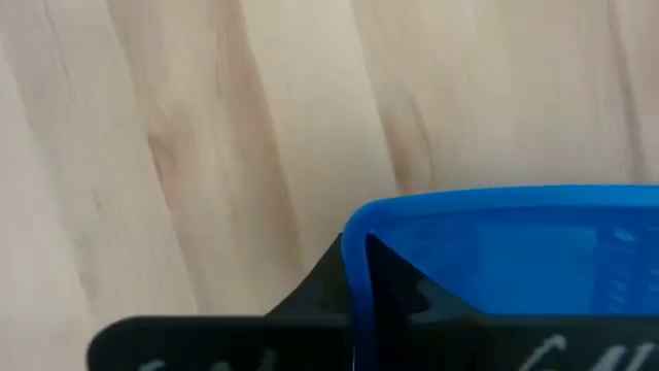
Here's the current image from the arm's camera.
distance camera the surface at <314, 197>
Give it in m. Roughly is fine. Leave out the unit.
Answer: 0.13
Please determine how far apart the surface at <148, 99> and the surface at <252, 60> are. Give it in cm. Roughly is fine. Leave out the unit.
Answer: 4
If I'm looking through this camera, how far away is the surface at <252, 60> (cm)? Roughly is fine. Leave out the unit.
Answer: 12
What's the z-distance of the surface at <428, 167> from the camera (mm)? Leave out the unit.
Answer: 124
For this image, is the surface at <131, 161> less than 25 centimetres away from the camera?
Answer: yes
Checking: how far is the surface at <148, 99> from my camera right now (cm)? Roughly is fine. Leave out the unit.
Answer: 13
